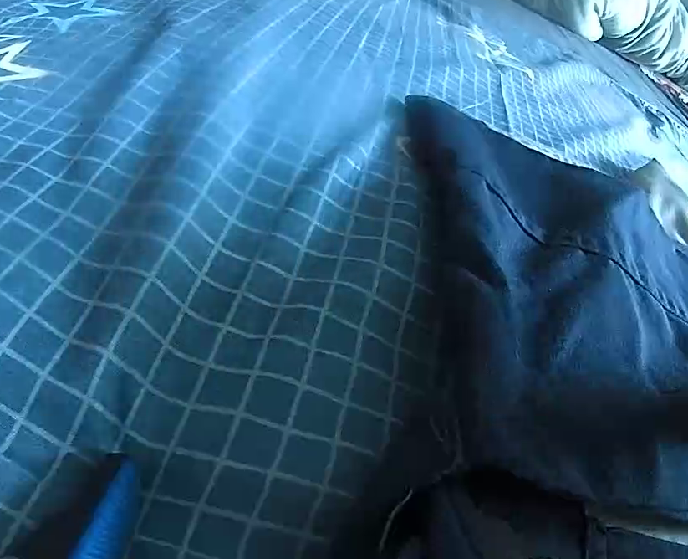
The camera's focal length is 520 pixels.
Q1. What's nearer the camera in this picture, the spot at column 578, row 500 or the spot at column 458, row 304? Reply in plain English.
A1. It's the spot at column 578, row 500.

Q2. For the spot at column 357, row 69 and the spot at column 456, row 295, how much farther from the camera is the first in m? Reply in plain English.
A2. by 0.125m

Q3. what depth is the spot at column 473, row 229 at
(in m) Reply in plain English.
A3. Its depth is about 0.181m.

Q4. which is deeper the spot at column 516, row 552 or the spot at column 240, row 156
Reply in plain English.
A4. The spot at column 240, row 156, I'd say.

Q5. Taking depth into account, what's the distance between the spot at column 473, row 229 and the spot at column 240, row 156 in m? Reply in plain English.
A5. 0.088m or so.

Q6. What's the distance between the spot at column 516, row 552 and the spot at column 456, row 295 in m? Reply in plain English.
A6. It comes to 0.096m.

